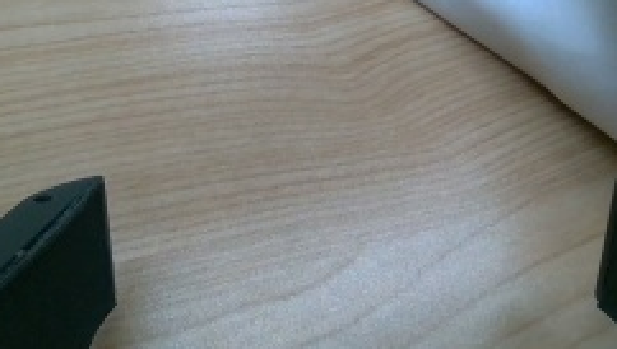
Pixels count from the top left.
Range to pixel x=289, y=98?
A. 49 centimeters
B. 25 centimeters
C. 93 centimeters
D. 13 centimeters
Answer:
D
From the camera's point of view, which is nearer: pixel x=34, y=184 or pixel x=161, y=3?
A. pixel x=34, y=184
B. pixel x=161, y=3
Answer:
A
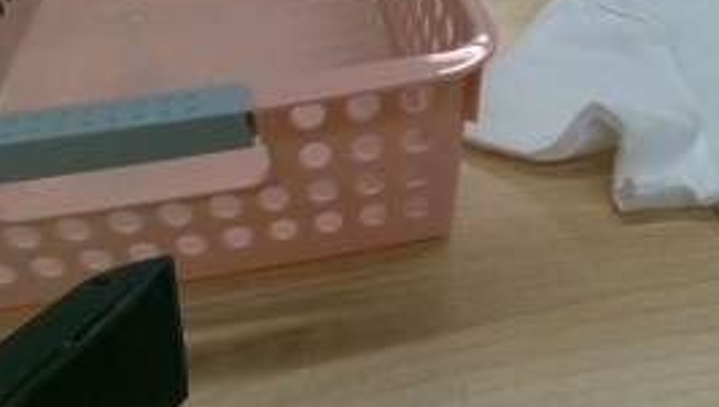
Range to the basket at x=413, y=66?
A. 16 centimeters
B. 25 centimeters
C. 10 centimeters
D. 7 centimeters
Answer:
A
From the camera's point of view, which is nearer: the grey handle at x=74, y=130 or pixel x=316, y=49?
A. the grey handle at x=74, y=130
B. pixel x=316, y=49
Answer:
A
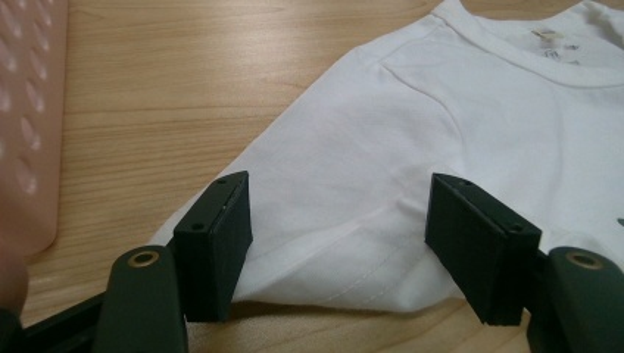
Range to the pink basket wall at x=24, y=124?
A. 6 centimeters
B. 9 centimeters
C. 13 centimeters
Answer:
B
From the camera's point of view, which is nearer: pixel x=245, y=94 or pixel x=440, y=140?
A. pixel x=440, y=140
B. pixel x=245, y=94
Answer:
A
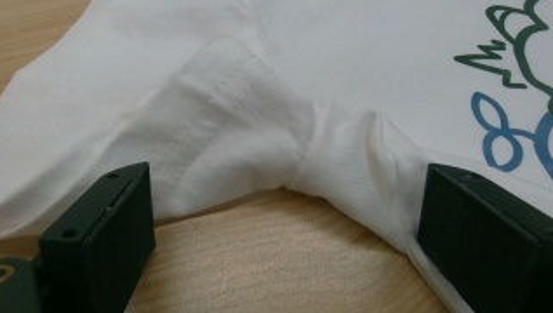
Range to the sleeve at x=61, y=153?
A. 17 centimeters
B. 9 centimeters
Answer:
B
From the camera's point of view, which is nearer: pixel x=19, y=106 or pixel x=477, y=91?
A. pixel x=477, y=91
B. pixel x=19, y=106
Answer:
B
